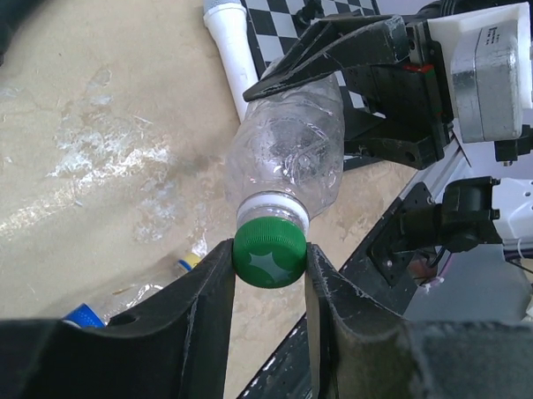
Prompt: Flicking between left and right images of a stereo camera here, which would appear to jump more: the white microphone or the green cap at (269, 244)?
A) the green cap
B) the white microphone
Response: A) the green cap

Prompt: Seen from the wrist camera, if the arm fetches the white microphone and brings it back to the gripper's starting point, is the trip back a move to the left?
A) yes
B) no
Response: B) no

Prompt: In a depth map coloured red for near and blue for far, would the white microphone be redder than the green cap at (269, 244)?
A) yes
B) no
Response: B) no

